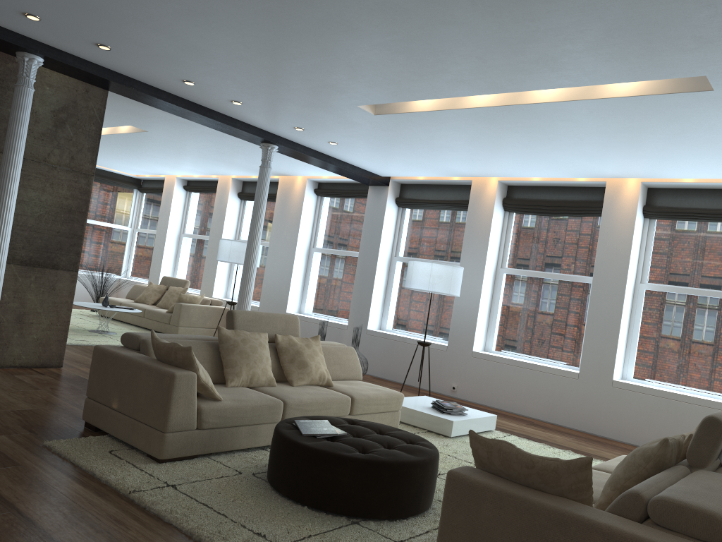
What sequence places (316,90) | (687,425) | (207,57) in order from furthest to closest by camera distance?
1. (687,425)
2. (316,90)
3. (207,57)

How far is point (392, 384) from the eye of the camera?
29.1 feet

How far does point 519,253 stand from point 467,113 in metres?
3.29

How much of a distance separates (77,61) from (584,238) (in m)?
6.11

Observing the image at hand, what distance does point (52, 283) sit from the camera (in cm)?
626

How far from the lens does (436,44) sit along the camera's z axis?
426 cm

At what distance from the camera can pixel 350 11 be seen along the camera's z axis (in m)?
3.96

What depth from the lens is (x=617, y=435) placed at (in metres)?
7.13

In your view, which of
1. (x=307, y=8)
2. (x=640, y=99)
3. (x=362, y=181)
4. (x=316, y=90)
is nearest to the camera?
(x=307, y=8)

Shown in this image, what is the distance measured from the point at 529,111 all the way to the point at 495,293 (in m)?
3.71

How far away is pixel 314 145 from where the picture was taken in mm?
8038

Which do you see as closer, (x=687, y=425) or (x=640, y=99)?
(x=640, y=99)

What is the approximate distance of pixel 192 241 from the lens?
518 inches

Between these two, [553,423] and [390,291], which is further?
[390,291]

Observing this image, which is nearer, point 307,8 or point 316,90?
point 307,8

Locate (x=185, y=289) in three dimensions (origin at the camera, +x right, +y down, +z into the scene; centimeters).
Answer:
(-311, 33, 1111)

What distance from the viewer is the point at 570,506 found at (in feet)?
7.69

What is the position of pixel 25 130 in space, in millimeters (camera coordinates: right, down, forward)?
(-3032, -1266, 5654)

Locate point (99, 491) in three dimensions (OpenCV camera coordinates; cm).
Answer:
(-139, 117, 332)

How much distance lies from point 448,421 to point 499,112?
113 inches

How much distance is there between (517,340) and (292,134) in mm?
3983

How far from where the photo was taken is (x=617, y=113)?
5076mm

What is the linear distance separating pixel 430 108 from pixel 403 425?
303 cm
